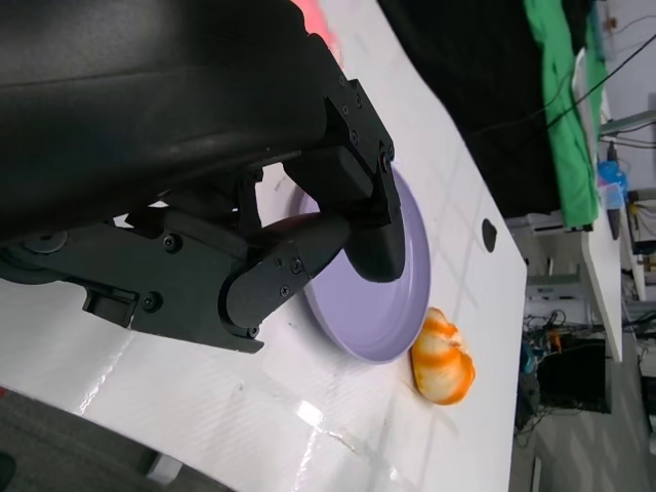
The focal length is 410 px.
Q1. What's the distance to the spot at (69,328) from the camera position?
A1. 20.2 cm

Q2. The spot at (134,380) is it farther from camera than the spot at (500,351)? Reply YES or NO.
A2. NO

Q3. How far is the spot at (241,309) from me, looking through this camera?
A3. 10.0 cm

